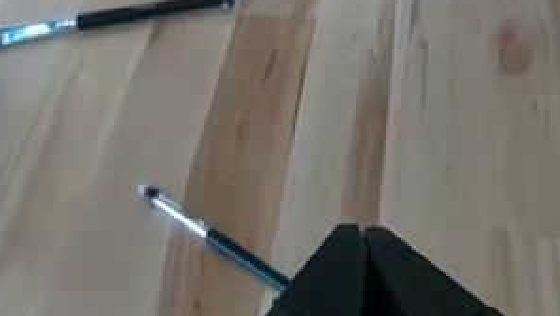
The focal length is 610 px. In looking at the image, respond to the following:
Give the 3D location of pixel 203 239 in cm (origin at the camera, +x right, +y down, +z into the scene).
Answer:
(-3.2, 3.5, 26.4)

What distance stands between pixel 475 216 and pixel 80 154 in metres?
0.18

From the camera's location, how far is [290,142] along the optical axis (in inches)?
11.53

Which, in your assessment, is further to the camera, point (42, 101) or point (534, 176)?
point (42, 101)

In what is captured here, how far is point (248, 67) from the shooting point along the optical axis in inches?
12.63

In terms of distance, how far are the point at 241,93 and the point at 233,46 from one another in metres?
0.03

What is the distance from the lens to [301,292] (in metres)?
0.08

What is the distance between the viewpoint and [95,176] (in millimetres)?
284

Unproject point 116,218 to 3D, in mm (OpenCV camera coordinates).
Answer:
(-71, 26, 271)

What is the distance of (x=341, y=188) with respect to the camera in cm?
27.7

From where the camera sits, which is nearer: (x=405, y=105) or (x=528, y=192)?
(x=528, y=192)

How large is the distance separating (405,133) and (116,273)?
14.6 cm

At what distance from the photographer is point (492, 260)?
25.5 centimetres

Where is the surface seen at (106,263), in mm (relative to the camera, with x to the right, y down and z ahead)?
(-72, 44, 259)

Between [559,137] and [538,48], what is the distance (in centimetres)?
6.1

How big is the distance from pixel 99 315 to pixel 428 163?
157mm

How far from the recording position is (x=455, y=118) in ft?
0.98

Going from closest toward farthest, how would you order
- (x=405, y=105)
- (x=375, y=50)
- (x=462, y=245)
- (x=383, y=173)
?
(x=462, y=245)
(x=383, y=173)
(x=405, y=105)
(x=375, y=50)

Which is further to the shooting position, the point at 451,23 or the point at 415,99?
the point at 451,23

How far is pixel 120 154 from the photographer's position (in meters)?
0.29

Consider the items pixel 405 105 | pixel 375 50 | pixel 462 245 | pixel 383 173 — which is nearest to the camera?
pixel 462 245

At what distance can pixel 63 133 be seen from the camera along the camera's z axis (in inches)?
11.74

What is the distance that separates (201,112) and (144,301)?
0.10 metres
